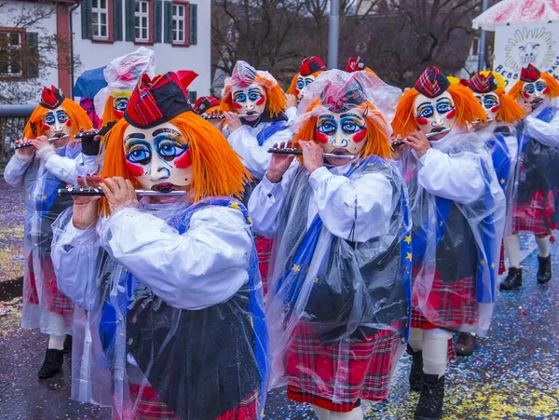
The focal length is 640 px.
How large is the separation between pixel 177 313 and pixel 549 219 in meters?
4.25

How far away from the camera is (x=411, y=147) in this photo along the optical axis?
3.22 meters

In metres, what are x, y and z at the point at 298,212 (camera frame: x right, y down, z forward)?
(0.08, 0.01, 2.60)

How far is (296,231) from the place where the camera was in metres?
2.58

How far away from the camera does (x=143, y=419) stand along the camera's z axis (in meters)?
1.95

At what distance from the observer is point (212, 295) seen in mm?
1777

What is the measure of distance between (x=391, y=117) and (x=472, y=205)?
0.75m

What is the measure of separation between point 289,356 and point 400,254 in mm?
604

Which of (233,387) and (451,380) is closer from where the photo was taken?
(233,387)

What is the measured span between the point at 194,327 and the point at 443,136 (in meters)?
1.95

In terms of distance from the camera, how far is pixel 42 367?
11.9ft

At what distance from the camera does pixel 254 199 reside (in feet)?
8.87

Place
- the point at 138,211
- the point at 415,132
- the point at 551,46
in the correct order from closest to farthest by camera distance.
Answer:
the point at 138,211
the point at 415,132
the point at 551,46

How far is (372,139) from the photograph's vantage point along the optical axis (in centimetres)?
264

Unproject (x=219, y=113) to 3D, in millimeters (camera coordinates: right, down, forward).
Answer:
(-425, -685, 4523)

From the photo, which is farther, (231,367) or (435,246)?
(435,246)

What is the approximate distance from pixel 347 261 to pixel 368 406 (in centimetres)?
81

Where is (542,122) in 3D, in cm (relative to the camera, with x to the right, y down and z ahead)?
(213, -71, 519)

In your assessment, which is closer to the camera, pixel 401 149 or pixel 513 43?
pixel 401 149

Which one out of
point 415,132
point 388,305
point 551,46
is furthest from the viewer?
point 551,46

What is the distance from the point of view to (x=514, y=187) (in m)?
5.04

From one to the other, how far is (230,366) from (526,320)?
340 cm

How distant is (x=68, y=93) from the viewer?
17906mm
